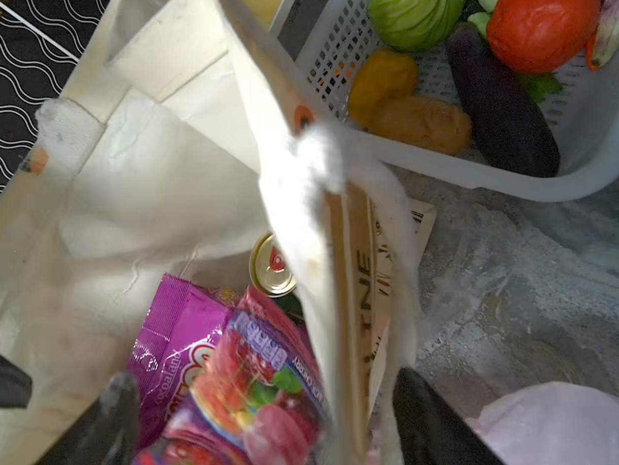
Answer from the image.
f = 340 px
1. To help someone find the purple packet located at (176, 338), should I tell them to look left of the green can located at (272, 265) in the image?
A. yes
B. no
A
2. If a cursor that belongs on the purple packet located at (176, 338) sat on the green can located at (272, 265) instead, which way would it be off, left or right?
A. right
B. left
A
